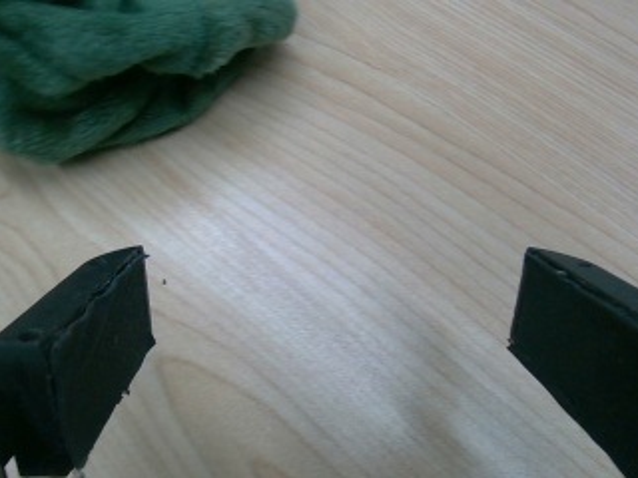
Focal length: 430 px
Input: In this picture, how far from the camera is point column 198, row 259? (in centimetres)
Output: I'd say 13.6 centimeters.
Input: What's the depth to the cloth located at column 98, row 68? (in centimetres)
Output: Roughly 11.4 centimeters.
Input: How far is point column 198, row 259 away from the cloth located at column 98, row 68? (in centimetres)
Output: Straight line: 6.1 centimeters.
